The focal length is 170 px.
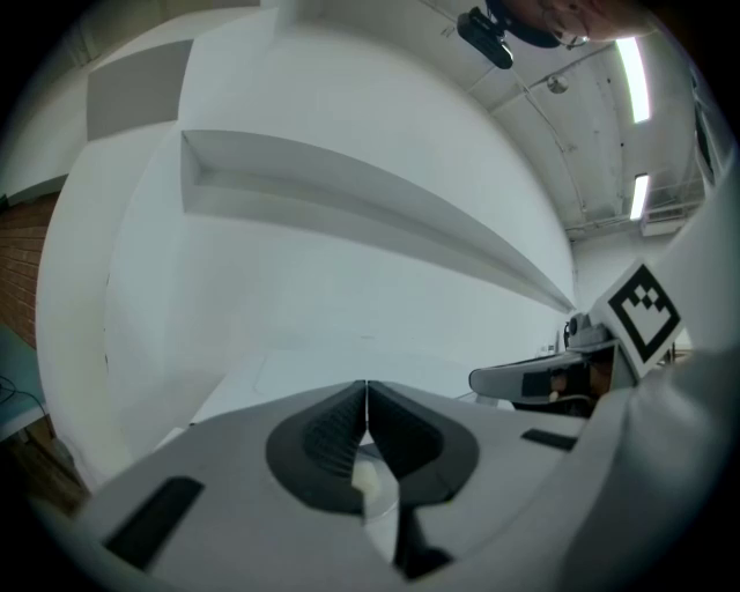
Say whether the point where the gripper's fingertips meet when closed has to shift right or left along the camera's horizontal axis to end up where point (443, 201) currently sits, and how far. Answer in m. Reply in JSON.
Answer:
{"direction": "right", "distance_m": 0.229}

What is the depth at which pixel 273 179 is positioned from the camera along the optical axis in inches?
16.74

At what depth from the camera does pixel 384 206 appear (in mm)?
569

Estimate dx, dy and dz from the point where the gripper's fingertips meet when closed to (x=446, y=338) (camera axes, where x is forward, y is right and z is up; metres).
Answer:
(0.546, 0.305, -0.117)

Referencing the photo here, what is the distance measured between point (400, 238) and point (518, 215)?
838 millimetres

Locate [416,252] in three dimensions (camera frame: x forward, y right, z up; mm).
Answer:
(621, 177, 160)

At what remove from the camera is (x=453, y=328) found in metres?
0.676

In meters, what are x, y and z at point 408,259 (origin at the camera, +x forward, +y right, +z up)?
(0.604, 0.142, 0.130)

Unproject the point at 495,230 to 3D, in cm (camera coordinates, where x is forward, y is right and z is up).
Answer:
(61.1, 52.9, 27.4)

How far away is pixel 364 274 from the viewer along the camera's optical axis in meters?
0.528

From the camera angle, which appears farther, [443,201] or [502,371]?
[443,201]

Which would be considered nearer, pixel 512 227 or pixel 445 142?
pixel 445 142

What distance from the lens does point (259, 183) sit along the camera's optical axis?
40.8 centimetres

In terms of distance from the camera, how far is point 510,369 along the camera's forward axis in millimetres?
109

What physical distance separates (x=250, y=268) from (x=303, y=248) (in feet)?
0.498

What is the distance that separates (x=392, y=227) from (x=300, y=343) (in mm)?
479

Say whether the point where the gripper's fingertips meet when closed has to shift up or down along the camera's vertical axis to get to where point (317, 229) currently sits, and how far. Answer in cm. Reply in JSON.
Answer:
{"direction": "up", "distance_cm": 24.6}

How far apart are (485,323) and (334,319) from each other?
75.1cm

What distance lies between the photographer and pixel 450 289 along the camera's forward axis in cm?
68.2

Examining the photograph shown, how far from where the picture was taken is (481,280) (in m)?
0.793

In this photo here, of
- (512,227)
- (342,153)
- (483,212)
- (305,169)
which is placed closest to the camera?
(342,153)

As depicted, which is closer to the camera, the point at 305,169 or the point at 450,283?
the point at 305,169

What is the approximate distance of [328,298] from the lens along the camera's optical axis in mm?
477

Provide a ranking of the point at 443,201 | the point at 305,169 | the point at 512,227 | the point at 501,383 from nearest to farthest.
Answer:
the point at 501,383 < the point at 305,169 < the point at 443,201 < the point at 512,227

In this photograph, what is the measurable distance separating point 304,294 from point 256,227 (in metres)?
0.229

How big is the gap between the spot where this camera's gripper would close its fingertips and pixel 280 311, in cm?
38.9

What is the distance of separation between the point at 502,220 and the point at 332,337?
2.896 feet
